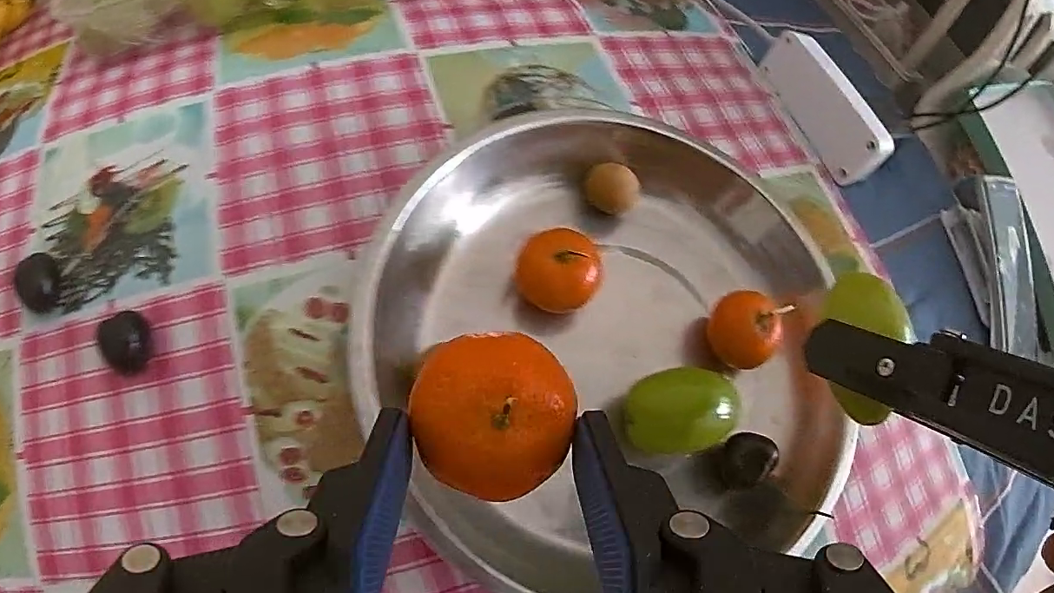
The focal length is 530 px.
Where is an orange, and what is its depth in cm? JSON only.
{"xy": [493, 401], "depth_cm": 11.1}
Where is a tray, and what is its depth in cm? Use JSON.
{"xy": [705, 233], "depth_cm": 27.0}
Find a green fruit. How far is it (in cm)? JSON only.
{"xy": [676, 409], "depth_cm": 19.6}
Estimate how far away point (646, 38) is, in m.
0.34
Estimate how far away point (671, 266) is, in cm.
26.2
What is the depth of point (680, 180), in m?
0.27
